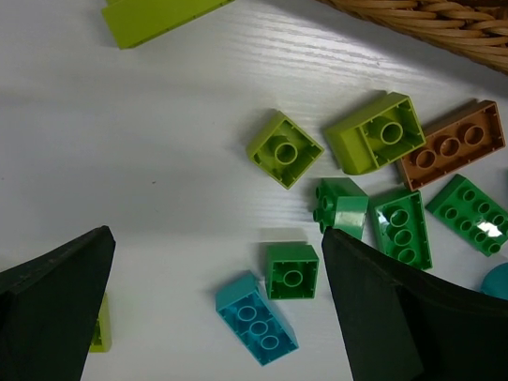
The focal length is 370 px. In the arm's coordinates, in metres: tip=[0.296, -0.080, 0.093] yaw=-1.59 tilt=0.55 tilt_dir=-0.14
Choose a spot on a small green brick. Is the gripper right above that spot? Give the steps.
Small green brick: pixel (461, 206)
Where the gripper would land: (210, 173)
Offset right in the image ≈ 0.168 m
Offset up in the image ≈ -0.026 m
Image right, in the arm's axes = (cos(yaw), sin(yaw)) = (cos(-1.59), sin(-1.59)) = (-0.019, -1.000)
Image up, in the arm's axes = (-sin(yaw), cos(yaw)) = (1.000, -0.019)
Move = offset right × image right + offset up × image up = 0.168 × (-0.019, -1.000) + (-0.026) × (1.000, -0.019) = (-0.029, -0.168) m
New position = tip + move = (0.296, -0.080) + (-0.029, -0.168) = (0.267, -0.248) m
Distance to move = √((-0.029)² + (-0.168)²) = 0.170 m
Lined up (within 0.02 m)? 0.170 ≥ 0.02, so no
